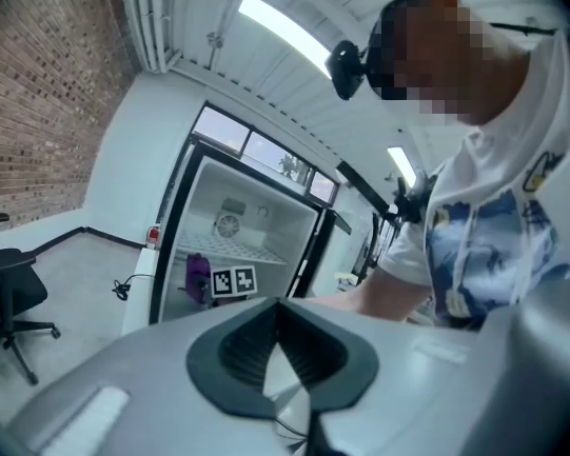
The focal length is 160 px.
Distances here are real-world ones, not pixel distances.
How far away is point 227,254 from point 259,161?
8.416 ft

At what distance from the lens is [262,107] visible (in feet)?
6.680

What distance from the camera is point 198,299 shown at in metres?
0.380

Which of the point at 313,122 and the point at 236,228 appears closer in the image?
the point at 236,228

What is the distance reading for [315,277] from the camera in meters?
0.466

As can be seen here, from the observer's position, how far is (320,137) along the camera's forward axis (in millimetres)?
2554

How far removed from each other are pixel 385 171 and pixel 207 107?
10.943 feet

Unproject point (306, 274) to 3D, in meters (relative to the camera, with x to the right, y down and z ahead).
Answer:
(0.063, 0.138, 0.464)

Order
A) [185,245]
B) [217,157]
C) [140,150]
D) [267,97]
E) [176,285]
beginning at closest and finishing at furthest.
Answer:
[217,157]
[185,245]
[176,285]
[140,150]
[267,97]

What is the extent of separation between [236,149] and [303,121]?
117.6 centimetres

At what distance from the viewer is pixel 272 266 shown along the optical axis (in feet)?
1.762

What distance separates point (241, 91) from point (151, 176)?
5.835ft

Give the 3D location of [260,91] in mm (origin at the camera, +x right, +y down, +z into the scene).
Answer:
(-306, -1916, 1780)

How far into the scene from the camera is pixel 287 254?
505 millimetres

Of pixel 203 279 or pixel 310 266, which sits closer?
pixel 203 279

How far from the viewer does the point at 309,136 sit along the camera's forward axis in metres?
2.570

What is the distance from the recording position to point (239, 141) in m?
2.328

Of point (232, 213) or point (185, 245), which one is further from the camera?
point (232, 213)

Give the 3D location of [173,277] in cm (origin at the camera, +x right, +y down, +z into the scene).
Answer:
(-34.7, 16.0, 42.1)

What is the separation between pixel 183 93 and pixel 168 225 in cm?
256.8

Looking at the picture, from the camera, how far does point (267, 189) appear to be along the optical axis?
32.0 cm

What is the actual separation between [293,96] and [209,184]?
212.4cm

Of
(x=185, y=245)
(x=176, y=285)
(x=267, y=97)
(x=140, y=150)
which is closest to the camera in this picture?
(x=185, y=245)
